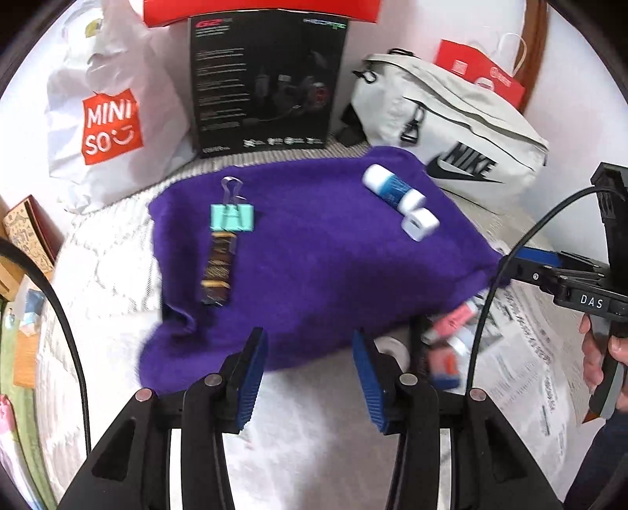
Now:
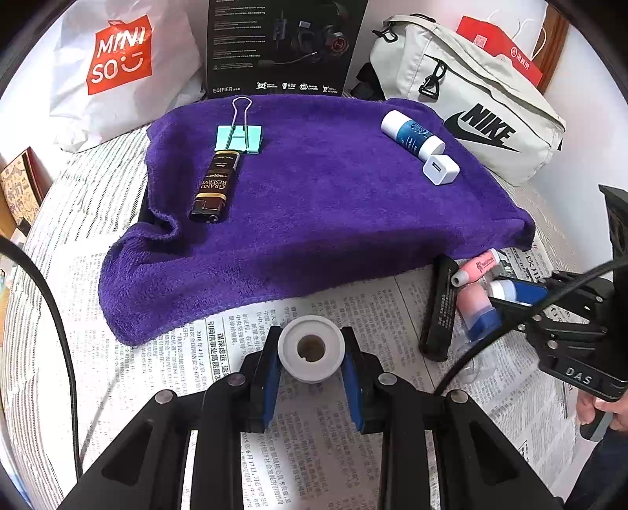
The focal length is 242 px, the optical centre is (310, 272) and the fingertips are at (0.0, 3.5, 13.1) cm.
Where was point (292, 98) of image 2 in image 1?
[279, 165]
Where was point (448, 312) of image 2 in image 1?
[423, 369]
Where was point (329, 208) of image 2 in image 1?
[318, 287]
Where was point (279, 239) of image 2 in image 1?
[277, 323]
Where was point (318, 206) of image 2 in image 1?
[308, 285]
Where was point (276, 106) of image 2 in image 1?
[265, 175]
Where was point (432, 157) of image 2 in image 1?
[411, 215]
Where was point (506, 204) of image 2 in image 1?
[483, 253]
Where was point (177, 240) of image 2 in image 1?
[194, 332]
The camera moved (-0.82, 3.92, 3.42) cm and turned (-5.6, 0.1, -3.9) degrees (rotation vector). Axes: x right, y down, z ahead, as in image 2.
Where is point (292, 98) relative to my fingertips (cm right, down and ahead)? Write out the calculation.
In image 1: (279, 165)
Lens distortion: too large to triangulate
Depth ≈ 21.3 cm
Right of the camera ≈ -1.9 cm
Down from the camera ≈ -19.0 cm
Offset = (right, down, depth) − fingertips = (-1.9, -19.0, 21.3) − (0.0, 3.5, 13.1) = (-1.9, -22.5, 8.2) cm
Would closing now pinch that exact spot? no
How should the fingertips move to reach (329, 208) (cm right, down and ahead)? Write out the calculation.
In image 1: (318, 287)
Lens distortion: small
With the camera's turn undone = (318, 287) rotated by (5.6, -0.1, 3.9) degrees = (317, 264)
Shift in y = 264 − 208 = 56 px
Pixels from centre = 264 − 272 = -8 px
Depth = (focal length × move down − pixels from centre × move ahead) / shift = (242 × 3.92 − (-8) × 3.42) / 56 = (948.64 − (-27.36)) / 56 = 976 / 56 = 17.4 cm
Right of the camera ≈ 1.5 cm
Down from the camera ≈ -4.7 cm
Offset = (right, down, depth) − fingertips = (1.5, -4.7, 17.4) − (0.0, 3.5, 13.1) = (1.5, -8.2, 4.3) cm
Would closing now pinch that exact spot? no
